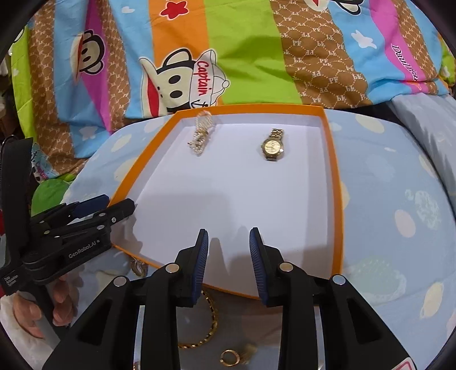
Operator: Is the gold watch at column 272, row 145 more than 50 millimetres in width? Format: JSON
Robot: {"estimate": false}
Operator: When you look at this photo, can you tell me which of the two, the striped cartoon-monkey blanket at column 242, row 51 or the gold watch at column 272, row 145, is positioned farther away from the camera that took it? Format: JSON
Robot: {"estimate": "striped cartoon-monkey blanket"}
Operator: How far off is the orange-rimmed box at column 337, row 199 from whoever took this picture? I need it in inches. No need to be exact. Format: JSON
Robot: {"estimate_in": 5}
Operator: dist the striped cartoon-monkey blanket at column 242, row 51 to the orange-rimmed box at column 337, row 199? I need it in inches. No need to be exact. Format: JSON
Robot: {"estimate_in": 13}
